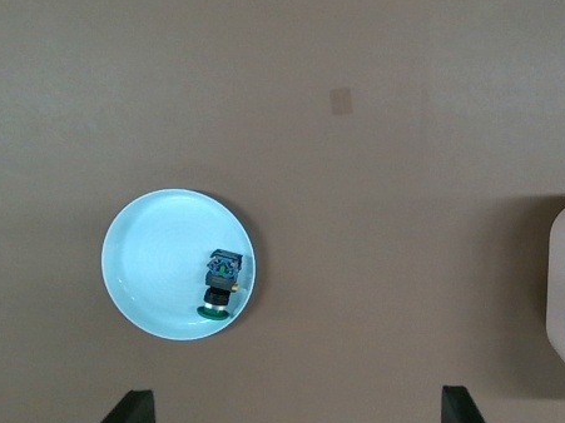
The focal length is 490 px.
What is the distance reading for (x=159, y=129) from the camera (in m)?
0.587

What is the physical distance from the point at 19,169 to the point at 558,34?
64.8 cm

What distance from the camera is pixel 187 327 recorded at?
0.605 meters

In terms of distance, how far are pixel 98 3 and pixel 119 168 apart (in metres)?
0.189

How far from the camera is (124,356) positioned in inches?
24.86

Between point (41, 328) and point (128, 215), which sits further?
point (41, 328)

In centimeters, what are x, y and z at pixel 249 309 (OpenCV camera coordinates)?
(-3.9, 12.1, 60.2)

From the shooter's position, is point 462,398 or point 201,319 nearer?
point 462,398

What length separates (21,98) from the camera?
604 millimetres

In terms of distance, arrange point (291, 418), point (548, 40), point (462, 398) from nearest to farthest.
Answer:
point (462, 398), point (548, 40), point (291, 418)

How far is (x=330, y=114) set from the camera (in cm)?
55.8

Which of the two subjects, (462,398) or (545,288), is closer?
(462,398)

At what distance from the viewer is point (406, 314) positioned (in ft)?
1.892

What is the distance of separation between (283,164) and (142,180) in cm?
17.1

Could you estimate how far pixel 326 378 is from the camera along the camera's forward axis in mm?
601

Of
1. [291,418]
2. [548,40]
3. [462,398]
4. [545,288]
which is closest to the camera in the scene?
[462,398]

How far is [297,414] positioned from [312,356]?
0.082 meters

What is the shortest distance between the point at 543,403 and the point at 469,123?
0.358 meters

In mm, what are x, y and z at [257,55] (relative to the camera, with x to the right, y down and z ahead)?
(-28, -178, 560)

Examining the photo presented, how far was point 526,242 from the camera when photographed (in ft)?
1.790

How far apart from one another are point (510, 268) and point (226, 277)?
33.6 cm

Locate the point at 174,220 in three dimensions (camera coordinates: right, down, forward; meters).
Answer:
(-0.127, 0.011, 0.596)

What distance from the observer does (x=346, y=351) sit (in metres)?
0.593
